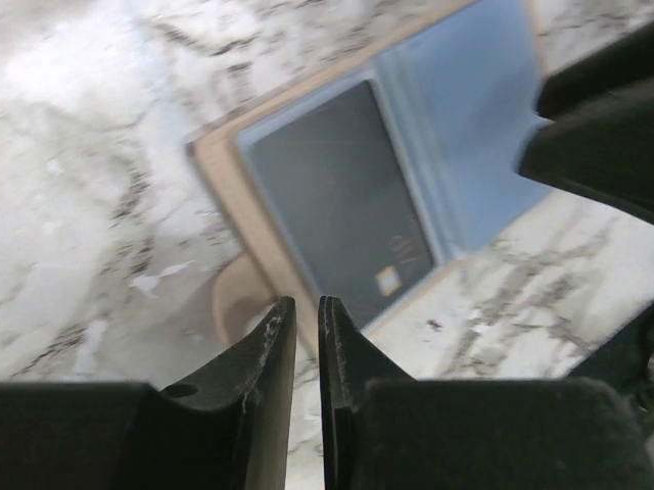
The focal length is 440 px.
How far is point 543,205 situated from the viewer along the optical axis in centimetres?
22.8

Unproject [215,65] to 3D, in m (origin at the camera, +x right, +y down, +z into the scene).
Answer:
(-0.035, -0.057, 0.141)

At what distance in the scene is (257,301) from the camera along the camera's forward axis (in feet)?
0.544

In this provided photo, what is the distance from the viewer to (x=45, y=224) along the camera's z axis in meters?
0.129

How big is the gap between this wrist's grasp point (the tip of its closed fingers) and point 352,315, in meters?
0.039

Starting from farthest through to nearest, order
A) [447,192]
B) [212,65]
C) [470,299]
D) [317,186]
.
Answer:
1. [470,299]
2. [447,192]
3. [317,186]
4. [212,65]

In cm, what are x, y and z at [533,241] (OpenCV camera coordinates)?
(10.9, -0.2, 23.1)

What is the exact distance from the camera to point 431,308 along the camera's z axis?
208 mm

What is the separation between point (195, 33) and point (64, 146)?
5.2 cm

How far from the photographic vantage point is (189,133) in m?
0.142

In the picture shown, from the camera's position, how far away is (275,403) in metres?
0.089

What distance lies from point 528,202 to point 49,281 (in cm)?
20.2

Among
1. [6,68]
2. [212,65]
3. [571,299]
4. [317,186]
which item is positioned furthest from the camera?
[571,299]

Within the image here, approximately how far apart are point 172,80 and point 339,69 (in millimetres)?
59

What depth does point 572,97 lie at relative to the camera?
0.148 meters

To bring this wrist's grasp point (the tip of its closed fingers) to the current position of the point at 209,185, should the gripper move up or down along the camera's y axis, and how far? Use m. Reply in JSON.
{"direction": "up", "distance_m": 0.041}

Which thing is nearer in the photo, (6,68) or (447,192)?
(6,68)

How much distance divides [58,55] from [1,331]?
8.1cm

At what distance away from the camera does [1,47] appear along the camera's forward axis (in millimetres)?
116

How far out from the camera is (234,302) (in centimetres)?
16.2

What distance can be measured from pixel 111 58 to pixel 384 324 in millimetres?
143

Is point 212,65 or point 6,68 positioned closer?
point 6,68

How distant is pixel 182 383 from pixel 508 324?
202 mm

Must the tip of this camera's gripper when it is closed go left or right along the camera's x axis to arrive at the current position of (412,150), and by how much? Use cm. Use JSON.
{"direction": "right", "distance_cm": 4.0}

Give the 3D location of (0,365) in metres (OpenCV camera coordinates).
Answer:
(-0.098, 0.036, 0.132)

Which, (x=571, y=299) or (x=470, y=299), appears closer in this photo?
(x=470, y=299)

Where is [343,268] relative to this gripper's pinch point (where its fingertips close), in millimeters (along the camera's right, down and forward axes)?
(12, -11, 27)
